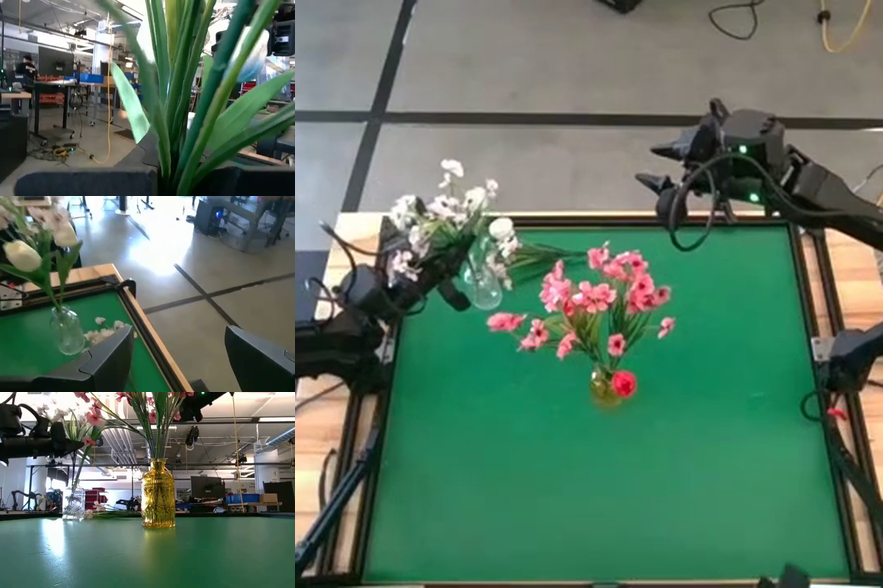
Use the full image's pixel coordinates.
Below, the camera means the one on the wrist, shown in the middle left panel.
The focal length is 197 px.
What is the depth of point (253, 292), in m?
2.255
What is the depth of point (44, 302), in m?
0.588
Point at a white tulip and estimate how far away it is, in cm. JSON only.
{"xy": [22, 254], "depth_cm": 25.2}
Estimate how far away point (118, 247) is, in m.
2.738
